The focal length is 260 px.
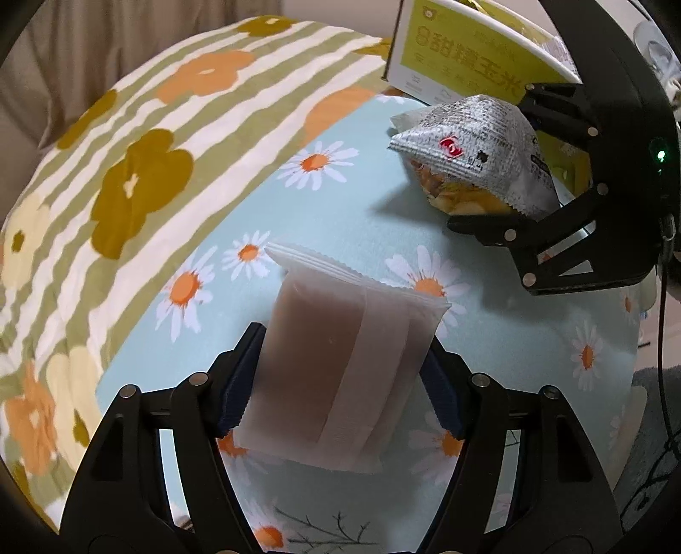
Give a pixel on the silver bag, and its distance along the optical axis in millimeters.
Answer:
(468,145), 107 millimeters

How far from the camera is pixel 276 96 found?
1.613 feet

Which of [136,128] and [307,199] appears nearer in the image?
[307,199]

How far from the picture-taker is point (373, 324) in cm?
9.4

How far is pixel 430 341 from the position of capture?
9.6cm

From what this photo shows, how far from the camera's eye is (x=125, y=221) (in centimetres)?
33.9

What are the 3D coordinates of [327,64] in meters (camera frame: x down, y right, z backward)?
(-0.522, -0.036, -0.549)

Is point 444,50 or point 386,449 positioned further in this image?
point 444,50

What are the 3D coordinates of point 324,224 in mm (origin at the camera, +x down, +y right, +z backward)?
(-24, -10, -167)

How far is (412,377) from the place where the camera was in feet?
0.315

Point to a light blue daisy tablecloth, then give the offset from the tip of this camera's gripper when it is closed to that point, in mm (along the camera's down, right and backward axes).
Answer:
(362,213), offset (-67, 15, -42)

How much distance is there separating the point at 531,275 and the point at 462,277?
0.055 meters

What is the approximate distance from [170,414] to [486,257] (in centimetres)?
19.8

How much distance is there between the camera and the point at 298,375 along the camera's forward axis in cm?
9.0

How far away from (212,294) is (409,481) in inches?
6.53

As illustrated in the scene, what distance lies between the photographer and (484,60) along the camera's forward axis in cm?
14.7

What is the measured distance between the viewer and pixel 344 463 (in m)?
0.091

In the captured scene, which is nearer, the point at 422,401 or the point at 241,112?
the point at 422,401

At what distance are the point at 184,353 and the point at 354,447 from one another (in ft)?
0.359

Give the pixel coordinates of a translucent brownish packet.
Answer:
(324, 341)
